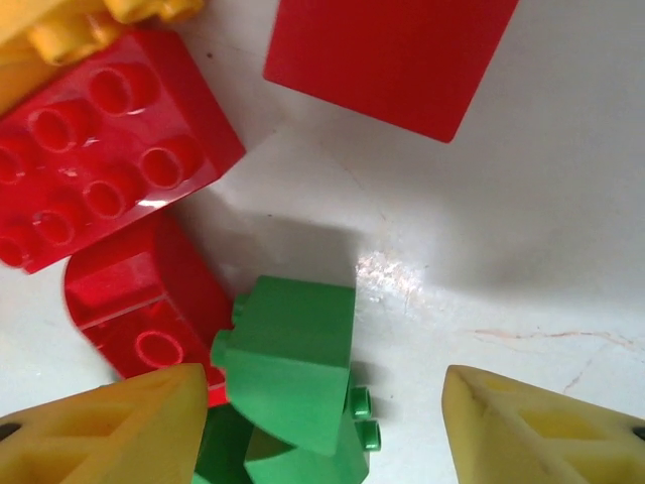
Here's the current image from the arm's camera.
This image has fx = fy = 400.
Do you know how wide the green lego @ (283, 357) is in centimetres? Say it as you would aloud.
three centimetres
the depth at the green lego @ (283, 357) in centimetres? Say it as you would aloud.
nine centimetres
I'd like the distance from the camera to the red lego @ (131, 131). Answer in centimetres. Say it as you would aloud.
eight centimetres
